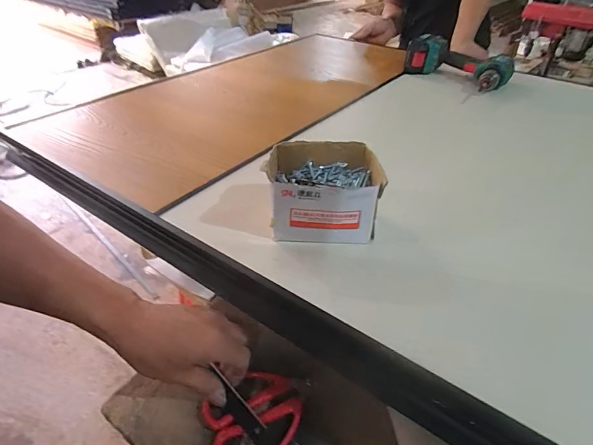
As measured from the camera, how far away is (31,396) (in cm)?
131.3

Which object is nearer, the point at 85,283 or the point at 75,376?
the point at 85,283

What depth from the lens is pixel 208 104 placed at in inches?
30.44

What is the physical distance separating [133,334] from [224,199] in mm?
207

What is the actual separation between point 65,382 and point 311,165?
1.36m

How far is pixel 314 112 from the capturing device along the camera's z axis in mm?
739

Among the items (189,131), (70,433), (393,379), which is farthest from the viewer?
(70,433)

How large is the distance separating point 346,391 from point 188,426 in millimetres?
172

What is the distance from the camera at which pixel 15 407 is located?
126.9 cm

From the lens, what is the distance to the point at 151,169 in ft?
1.87

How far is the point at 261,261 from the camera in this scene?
1.349ft

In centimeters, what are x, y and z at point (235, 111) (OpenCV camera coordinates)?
(-11.4, -21.0, 73.1)

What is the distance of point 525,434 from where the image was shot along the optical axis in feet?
0.97

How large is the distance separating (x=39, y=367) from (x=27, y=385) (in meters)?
0.07

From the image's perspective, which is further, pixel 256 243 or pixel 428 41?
pixel 428 41

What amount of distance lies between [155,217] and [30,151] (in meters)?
0.29

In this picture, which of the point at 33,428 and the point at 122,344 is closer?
the point at 122,344

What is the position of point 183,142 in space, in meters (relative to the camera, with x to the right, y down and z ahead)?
(-0.185, -0.132, 0.637)

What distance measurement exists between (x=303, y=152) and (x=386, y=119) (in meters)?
0.62

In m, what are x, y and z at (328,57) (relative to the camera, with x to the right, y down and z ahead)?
(0.088, -0.455, 1.073)

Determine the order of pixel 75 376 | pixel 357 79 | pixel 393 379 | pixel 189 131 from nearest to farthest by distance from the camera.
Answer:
pixel 393 379 → pixel 189 131 → pixel 357 79 → pixel 75 376

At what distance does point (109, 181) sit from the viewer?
0.53m

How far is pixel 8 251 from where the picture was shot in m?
0.34
